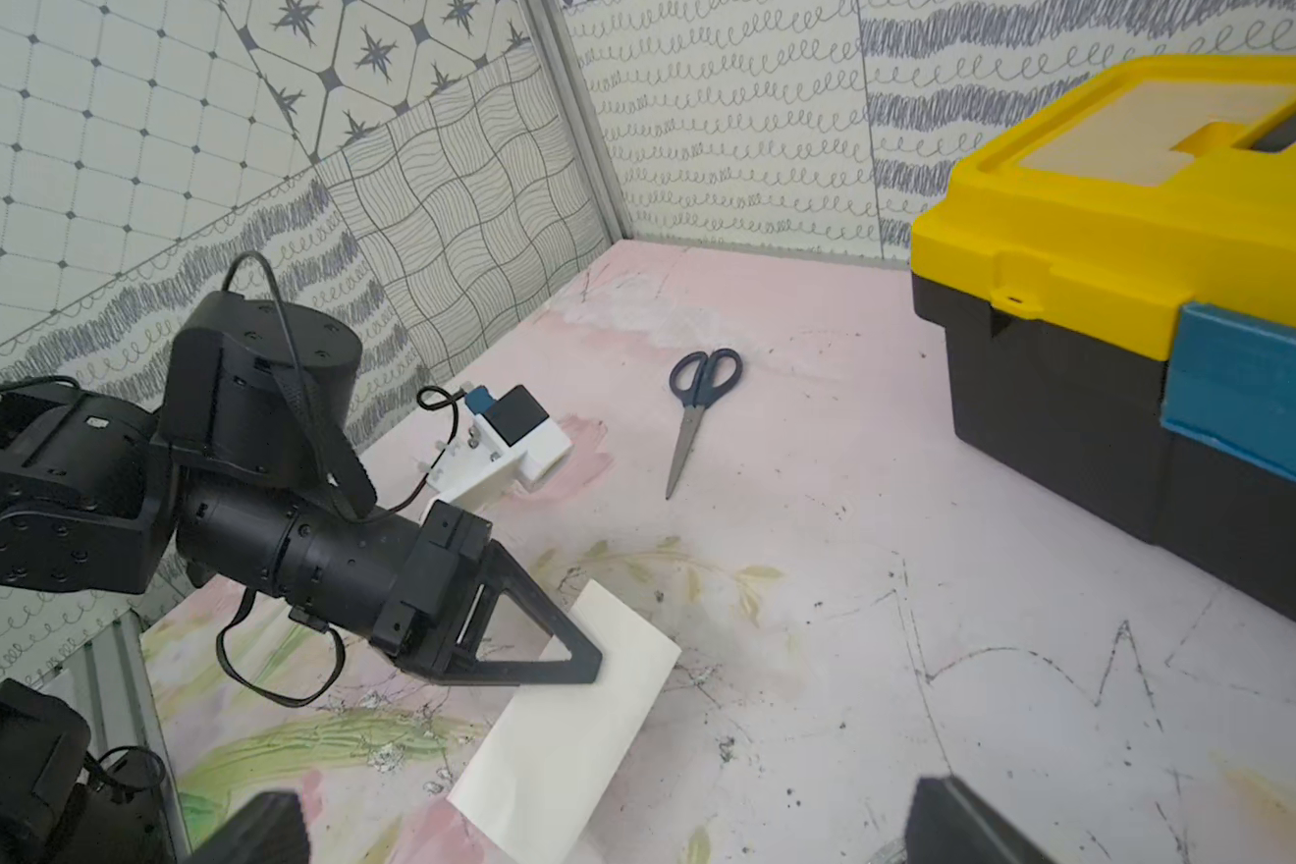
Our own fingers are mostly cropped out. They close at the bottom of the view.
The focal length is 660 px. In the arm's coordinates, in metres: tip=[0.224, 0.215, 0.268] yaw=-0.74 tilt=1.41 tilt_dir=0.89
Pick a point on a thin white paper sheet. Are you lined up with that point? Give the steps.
Thin white paper sheet: pixel (563, 743)
Spot straight below the gripper: below the picture
Error right in the picture ≈ -0.082 m
Error up in the picture ≈ 0.128 m
Picture right, in the arm's axes = (cos(yaw), sin(yaw)) = (cos(-0.74), sin(-0.74)) = (0.738, -0.674)
Picture up, in the arm's axes = (-sin(yaw), cos(yaw)) = (0.674, 0.738)
Move = error right × picture right + error up × picture up = -0.082 × (0.738, -0.674) + 0.128 × (0.674, 0.738) = (0.026, 0.150) m
New position = tip + move = (0.224, 0.215) + (0.026, 0.150) = (0.250, 0.365) m
Distance to move = √(0.026² + 0.150²) = 0.152 m
Lined up (within 0.02 m)? 0.152 ≥ 0.02, so no
